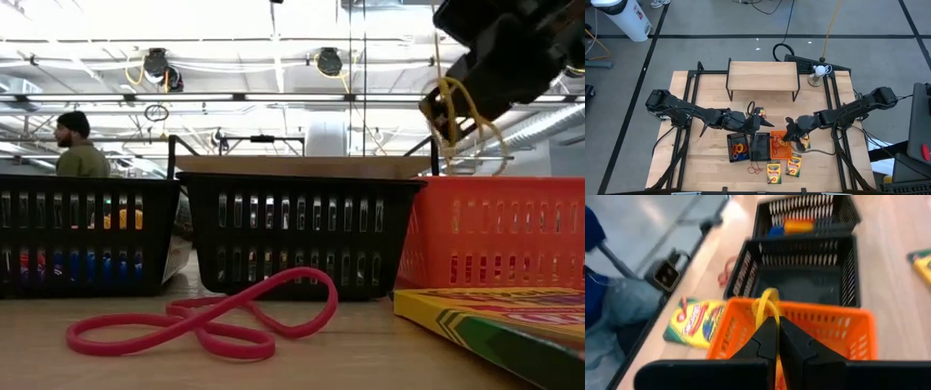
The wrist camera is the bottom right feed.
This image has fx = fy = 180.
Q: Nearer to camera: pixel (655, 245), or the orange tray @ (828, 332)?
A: the orange tray @ (828, 332)
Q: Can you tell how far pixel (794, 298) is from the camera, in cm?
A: about 25.6 cm
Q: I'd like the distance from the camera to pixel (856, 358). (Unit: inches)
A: about 6.7 in
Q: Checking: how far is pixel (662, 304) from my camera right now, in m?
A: about 0.318 m
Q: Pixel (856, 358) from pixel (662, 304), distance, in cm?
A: about 31.2 cm
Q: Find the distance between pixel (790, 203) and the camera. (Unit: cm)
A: about 32.9 cm
